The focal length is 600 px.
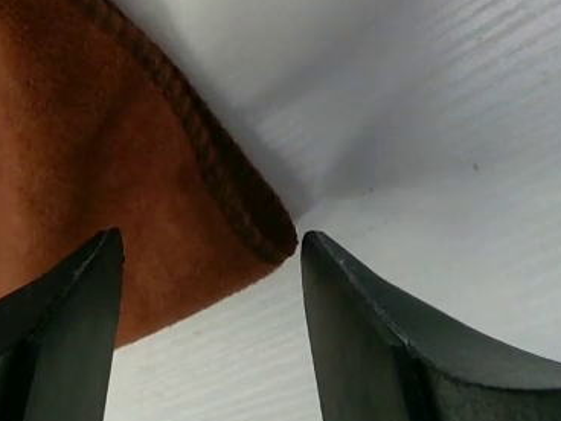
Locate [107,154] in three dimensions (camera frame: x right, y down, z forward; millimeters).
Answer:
(-46, -15, 155)

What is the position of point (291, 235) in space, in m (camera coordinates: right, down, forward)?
(0.003, 0.007, 0.168)

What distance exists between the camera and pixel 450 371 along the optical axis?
6.7 cm

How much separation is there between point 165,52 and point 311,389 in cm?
12.2

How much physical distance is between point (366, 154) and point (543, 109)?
0.041 meters

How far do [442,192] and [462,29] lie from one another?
0.140 feet

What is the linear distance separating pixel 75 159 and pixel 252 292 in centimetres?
6.8

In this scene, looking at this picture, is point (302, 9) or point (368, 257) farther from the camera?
point (368, 257)

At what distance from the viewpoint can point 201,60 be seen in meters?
0.145

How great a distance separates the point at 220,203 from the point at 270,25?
49mm

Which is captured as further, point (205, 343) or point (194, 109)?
point (205, 343)

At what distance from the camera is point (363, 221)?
16.6 cm

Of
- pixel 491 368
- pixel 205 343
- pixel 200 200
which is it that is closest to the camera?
pixel 491 368

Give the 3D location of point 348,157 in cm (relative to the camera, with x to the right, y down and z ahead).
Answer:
(1.7, -1.4, 15.6)

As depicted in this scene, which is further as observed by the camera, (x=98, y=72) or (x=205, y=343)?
(x=205, y=343)

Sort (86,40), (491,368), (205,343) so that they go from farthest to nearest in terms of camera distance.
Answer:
(205,343) → (86,40) → (491,368)

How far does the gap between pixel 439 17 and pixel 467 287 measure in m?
0.077

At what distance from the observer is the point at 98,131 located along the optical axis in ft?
0.489

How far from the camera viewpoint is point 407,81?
0.143 meters

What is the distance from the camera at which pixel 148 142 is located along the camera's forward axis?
155 millimetres

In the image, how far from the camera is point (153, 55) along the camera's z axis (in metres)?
0.143

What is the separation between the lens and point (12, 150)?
5.82 inches

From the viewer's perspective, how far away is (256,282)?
183 mm
